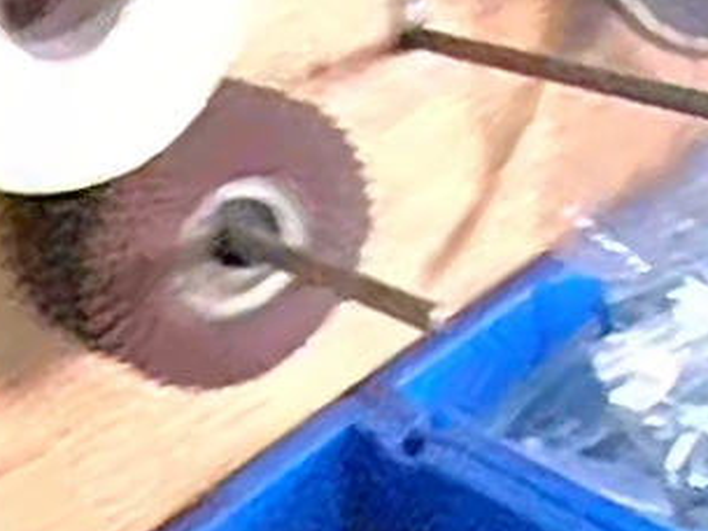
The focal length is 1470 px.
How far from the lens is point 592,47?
2.099 ft

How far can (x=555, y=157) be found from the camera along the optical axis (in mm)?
679

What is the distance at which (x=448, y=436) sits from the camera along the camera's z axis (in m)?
0.60

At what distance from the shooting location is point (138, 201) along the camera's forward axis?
0.45 meters

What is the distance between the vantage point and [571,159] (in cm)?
68.0

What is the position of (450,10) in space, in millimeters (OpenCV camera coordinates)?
(40, -104, 596)

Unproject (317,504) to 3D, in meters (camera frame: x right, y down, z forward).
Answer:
(-0.015, 0.102, 0.632)

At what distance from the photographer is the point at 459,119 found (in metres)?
0.65

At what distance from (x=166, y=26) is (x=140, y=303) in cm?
14.2

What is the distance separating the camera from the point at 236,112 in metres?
0.46

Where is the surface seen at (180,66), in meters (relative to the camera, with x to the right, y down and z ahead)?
(-0.041, -0.047, 0.350)

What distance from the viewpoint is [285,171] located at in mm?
471

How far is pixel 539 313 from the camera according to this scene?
67.6 centimetres

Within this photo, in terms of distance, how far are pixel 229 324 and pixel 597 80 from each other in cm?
16.2

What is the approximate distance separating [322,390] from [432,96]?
0.444ft
